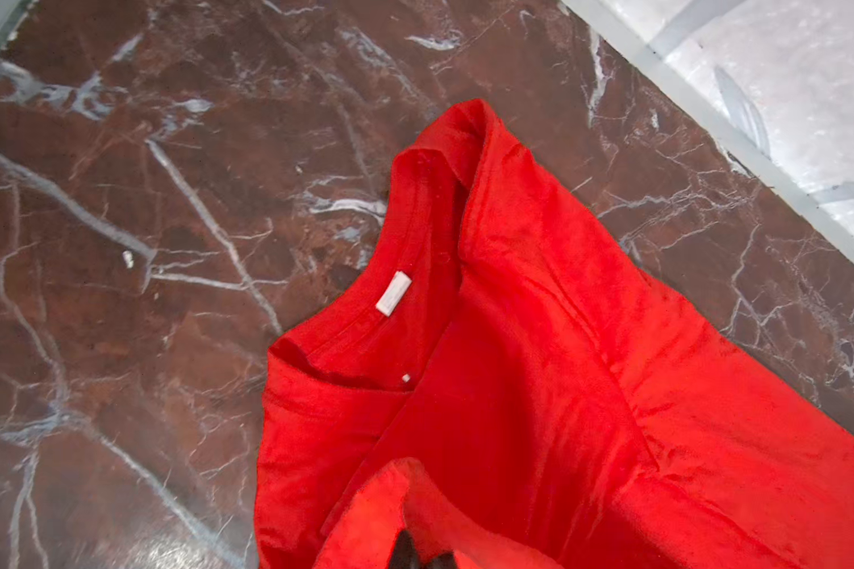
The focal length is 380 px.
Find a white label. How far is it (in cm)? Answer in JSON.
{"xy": [399, 284], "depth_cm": 23.7}
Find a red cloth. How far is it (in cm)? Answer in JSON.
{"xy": [672, 527], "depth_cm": 29.0}
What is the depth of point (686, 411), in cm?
29.3
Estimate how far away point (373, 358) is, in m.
0.24
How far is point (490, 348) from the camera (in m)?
0.25
